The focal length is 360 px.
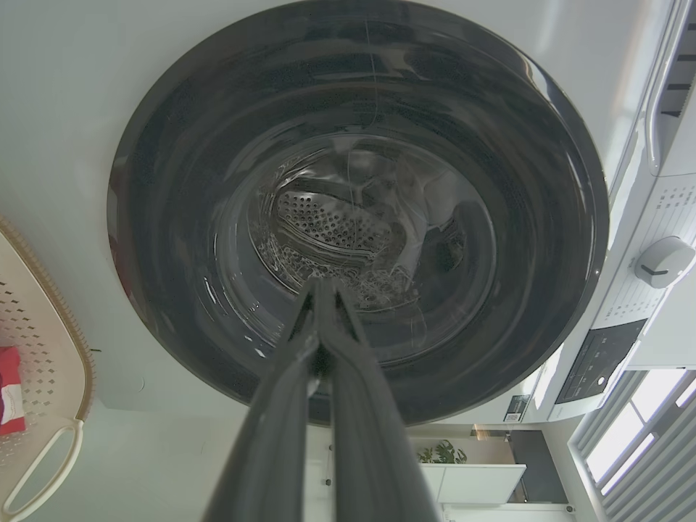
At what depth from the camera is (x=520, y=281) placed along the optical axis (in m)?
0.38

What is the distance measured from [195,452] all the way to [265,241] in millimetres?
953

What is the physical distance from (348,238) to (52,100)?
0.33 m

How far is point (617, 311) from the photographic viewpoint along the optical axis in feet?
1.49

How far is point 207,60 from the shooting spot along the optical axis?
0.910 ft

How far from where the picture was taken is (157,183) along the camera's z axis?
0.33m

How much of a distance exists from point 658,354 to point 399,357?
376 mm

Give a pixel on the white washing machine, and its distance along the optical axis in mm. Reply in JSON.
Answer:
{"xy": [42, 108], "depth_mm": 315}

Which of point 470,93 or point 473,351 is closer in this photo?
point 470,93

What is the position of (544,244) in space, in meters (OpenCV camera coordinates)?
(0.185, -0.015, 0.348)

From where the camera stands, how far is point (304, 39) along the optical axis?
27.2 centimetres

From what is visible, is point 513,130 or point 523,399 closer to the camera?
point 513,130

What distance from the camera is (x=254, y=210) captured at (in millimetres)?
392

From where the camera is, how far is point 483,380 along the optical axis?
1.447 ft

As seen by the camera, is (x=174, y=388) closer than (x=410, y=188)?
No

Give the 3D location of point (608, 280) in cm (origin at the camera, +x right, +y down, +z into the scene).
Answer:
(29.8, 2.2, 42.2)

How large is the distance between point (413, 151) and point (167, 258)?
0.28 meters

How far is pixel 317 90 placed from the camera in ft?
0.98
